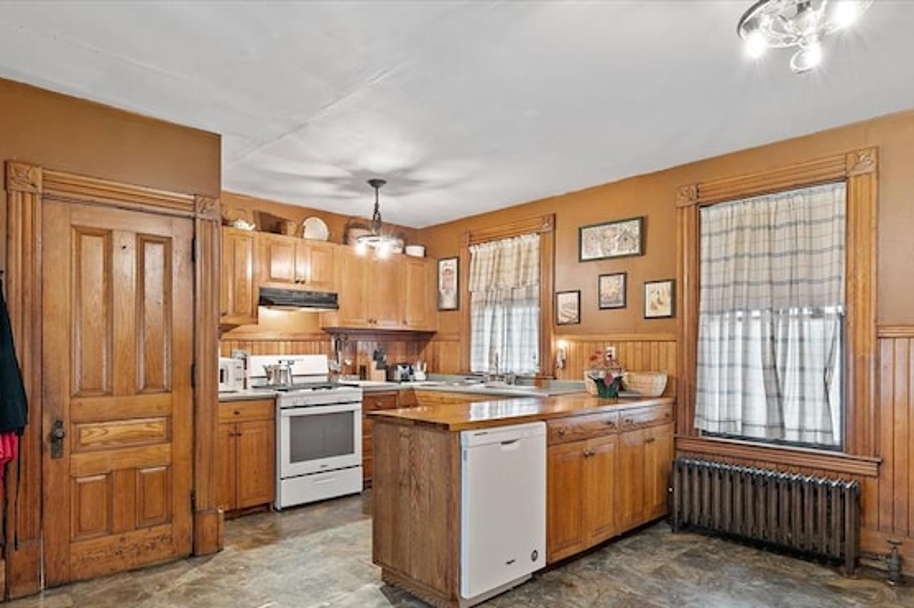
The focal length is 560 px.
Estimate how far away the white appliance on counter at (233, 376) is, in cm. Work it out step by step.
Opposite edges: (232, 357), (232, 392)
Physical span: about 28.6 cm
Span in the image = 392 - 357 = 35 px
Depth = focal length * physical span / span in the image = 560 * 28.6 / 35 = 457.6 cm
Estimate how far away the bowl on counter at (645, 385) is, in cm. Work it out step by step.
Opposite edges: (622, 384), (667, 384)
Physical span: about 34.9 cm
Span in the image = 667 - 622 = 45 px
Depth = focal length * physical span / span in the image = 560 * 34.9 / 45 = 434.3 cm
